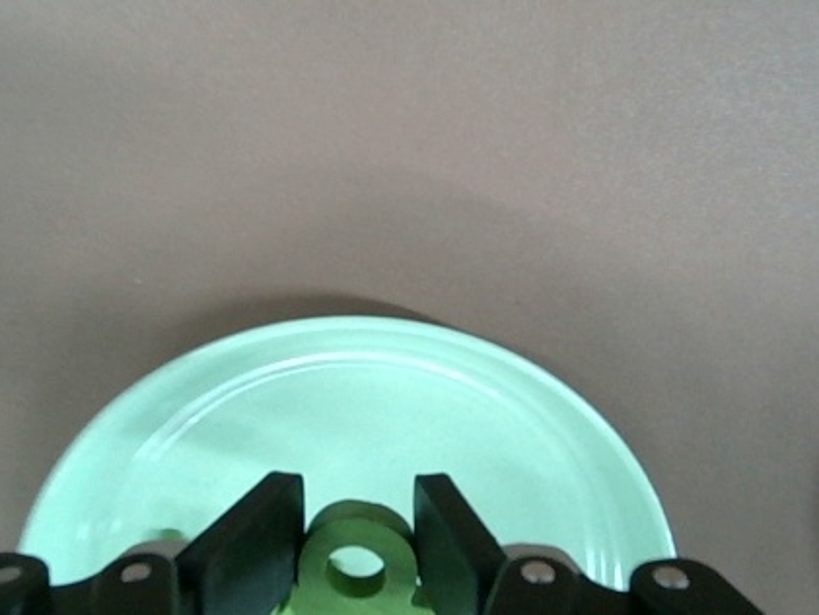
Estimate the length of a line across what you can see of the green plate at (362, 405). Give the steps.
Actual size ~ 15.6 cm
Opposite edges: (69, 449), (629, 453)
Size in the image = sqrt((629 - 69)**2 + (453 - 449)**2) = 560 px
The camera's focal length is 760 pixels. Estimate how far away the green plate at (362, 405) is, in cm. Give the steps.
Depth = focal length * actual size / size in the image = 760 * 15.6 / 560 = 21.2 cm
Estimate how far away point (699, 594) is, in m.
0.106
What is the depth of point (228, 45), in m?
0.216
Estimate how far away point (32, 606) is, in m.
0.105
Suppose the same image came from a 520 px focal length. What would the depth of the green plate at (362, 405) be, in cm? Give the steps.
Depth = focal length * actual size / size in the image = 520 * 15.6 / 560 = 14.5 cm
